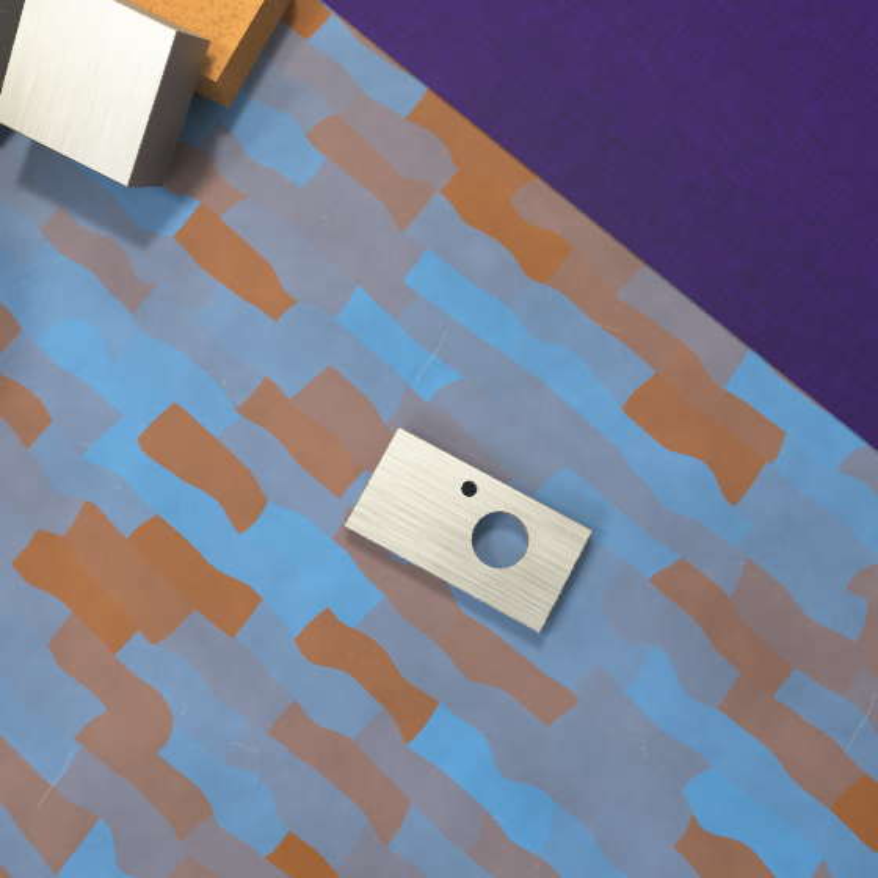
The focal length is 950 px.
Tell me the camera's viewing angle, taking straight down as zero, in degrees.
Roughly 8 degrees

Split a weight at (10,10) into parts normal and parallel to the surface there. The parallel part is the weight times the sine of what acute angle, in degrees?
Roughly 29 degrees

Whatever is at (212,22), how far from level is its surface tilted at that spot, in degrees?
Roughly 0 degrees

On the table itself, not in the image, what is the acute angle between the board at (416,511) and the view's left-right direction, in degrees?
Roughly 28 degrees

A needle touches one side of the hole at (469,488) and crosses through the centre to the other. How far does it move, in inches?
Roughly 0.3 inches

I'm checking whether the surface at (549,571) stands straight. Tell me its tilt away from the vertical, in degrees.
Roughly 90 degrees

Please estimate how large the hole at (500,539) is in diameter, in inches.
Roughly 1.0 inches

